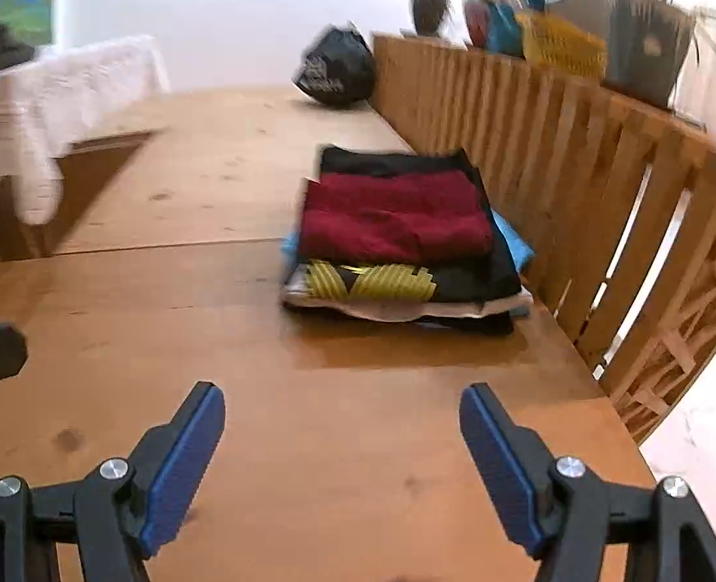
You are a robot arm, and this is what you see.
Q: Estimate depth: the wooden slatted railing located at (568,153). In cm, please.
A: 38.8
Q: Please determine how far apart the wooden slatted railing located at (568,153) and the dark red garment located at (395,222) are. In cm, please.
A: 21.5
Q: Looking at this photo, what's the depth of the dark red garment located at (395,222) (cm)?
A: 43.6
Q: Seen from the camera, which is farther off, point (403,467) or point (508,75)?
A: point (508,75)
